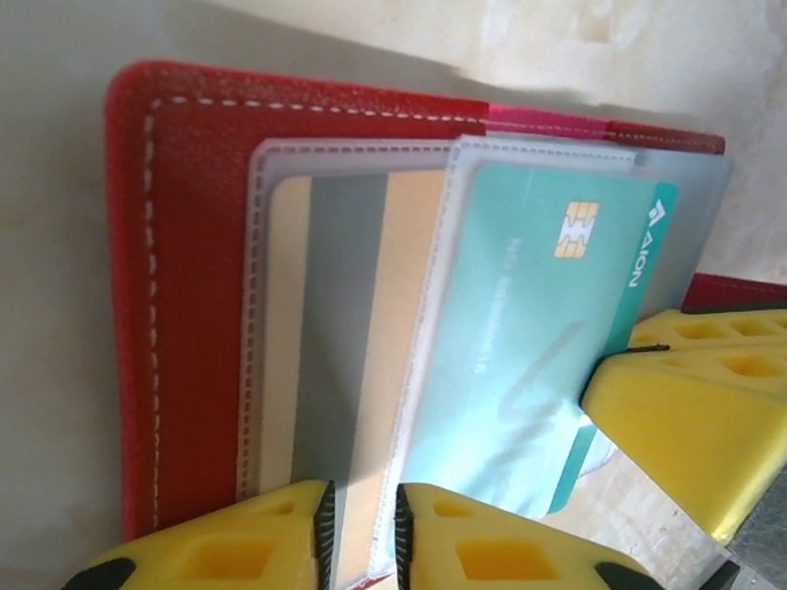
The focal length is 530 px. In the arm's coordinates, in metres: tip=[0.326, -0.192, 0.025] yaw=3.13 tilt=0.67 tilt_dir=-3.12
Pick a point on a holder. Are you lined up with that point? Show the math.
Holder: at (194, 256)
Where the gripper would land if lowered straight down: (350, 493)
Gap right in the picture ~ -0.024 m
Gap up in the picture ~ 0.050 m
Picture right, in the arm's axes = (cos(yaw), sin(yaw)) = (cos(3.13), sin(3.13)) = (-1.000, 0.012)
Picture up, in the arm's axes = (-sin(yaw), cos(yaw)) = (-0.012, -1.000)
Move = gap right * picture right + gap up * picture up = -0.024 * (-1.000, 0.012) + 0.050 * (-0.012, -1.000) = (0.023, -0.050) m
Target = tip + move = (0.326, -0.192) + (0.023, -0.050) = (0.349, -0.242) m
Distance to move = sqrt(0.023**2 + (-0.050)**2) = 0.055 m
Lined up (within 0.02 m)? 0.055 >= 0.02, so no
